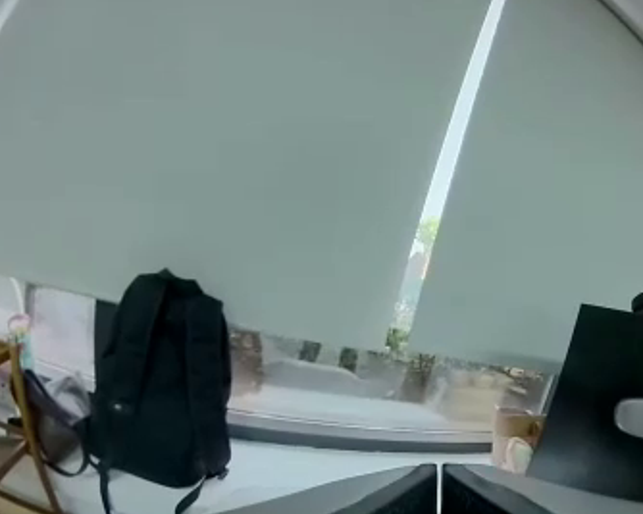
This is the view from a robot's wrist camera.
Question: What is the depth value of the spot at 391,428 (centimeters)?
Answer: 93.8 centimeters

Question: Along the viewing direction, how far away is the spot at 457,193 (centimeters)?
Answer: 78.8 centimeters

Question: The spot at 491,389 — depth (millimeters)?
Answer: 1029 millimeters

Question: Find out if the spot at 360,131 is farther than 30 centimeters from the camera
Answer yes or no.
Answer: Yes

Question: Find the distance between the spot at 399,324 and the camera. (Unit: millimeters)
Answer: 817 millimeters

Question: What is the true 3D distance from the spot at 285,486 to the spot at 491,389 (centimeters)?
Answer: 94.2 centimeters

